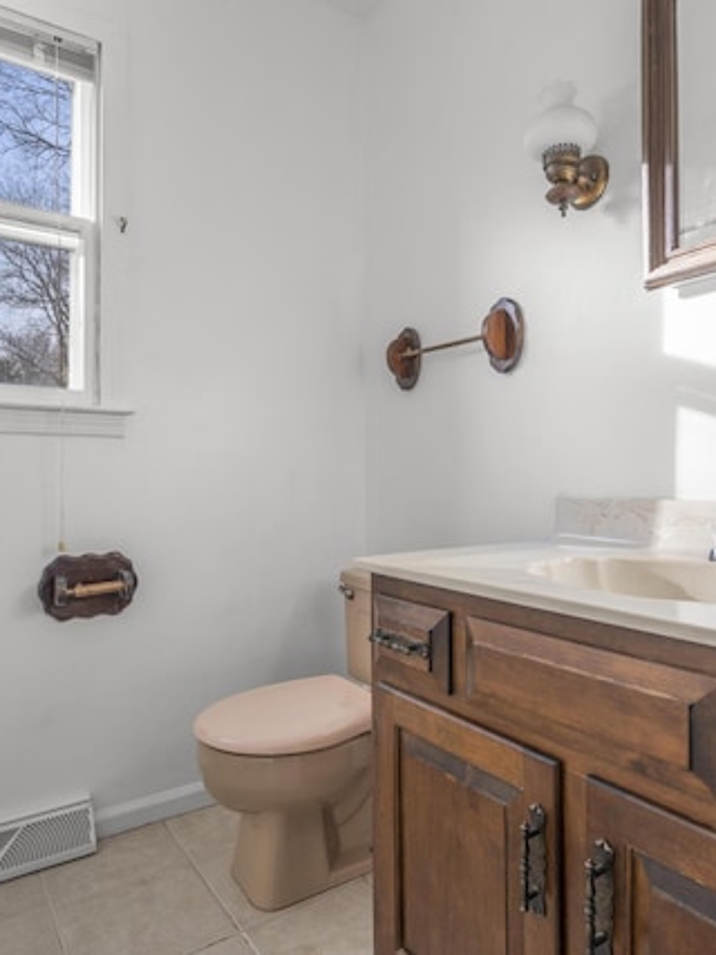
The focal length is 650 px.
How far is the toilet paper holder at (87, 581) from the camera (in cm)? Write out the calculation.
Edges: (36, 588), (138, 583)
True size ≈ 28.3 cm
Size in pixels = sqrt((138 - 36)^2 + (588 - 583)^2) = 102 px
Depth = focal length * true size / size in pixels = 650 * 28.3 / 102 = 180.3 cm
